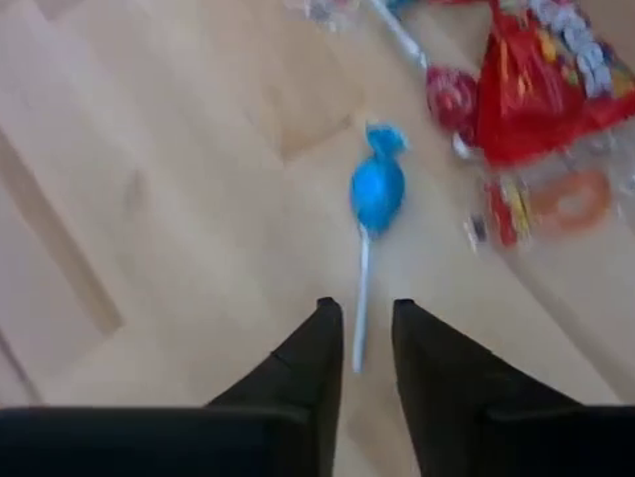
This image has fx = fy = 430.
The hand-frame displacement from the fingertips to the blue-wrapped lollipop located at (377,198) is 0.3 inches right, 0.7 inches up and 2.3 inches forward.
